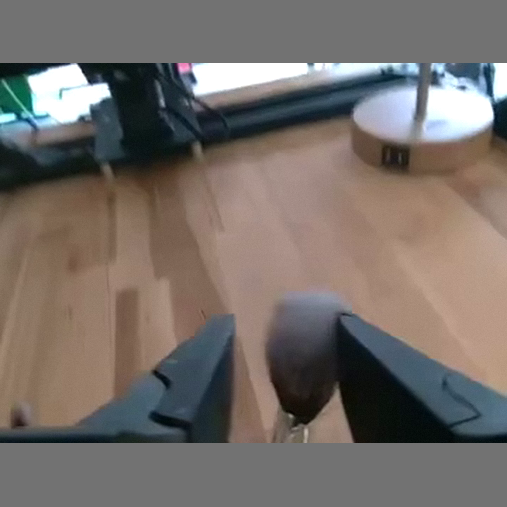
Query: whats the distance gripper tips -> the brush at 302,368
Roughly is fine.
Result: 0.01 m
